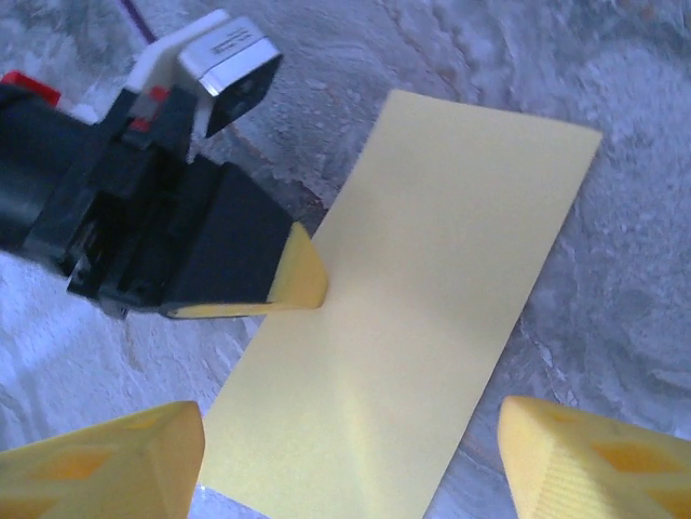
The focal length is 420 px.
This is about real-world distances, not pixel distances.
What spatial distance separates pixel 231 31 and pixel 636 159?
171mm

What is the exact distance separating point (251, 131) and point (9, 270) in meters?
0.238

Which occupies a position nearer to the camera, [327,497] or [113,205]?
[113,205]

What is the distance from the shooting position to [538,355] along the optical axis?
0.162 m

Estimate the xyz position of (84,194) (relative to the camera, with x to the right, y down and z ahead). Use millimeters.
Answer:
(-73, -18, 117)

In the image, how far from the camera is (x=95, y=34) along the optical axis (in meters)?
0.329

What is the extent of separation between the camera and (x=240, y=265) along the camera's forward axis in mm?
156

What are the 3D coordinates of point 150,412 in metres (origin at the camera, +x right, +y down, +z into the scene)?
(-0.040, 0.031, 0.085)

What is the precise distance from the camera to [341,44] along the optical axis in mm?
226

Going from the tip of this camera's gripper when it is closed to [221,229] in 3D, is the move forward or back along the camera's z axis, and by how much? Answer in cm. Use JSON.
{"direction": "forward", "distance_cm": 6.2}

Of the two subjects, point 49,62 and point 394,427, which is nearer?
point 394,427

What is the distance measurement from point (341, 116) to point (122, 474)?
0.625 ft

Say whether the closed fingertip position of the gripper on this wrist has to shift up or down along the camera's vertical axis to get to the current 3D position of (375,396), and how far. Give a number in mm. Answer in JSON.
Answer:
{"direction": "down", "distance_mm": 24}

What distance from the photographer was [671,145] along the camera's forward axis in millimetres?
155

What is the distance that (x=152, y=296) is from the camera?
146 mm

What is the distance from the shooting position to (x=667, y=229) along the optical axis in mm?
151

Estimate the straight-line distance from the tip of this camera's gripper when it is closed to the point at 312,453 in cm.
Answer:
11.4

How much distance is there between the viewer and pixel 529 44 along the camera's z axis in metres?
0.183

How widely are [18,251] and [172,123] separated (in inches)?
2.72

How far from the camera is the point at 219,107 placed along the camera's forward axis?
0.184m

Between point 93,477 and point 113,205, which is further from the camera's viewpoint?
point 113,205

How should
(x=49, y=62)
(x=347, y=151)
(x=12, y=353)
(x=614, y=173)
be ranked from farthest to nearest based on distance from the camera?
(x=49, y=62) → (x=12, y=353) → (x=347, y=151) → (x=614, y=173)

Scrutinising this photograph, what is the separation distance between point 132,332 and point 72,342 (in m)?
0.057

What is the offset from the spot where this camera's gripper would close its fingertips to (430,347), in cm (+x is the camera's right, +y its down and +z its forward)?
(3.4, 0.2, 8.6)

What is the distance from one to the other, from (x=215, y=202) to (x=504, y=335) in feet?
0.405

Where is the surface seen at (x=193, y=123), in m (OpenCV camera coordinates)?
(-0.052, -0.047, 0.144)

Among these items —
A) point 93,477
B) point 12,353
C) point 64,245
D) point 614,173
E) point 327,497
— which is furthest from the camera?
point 12,353
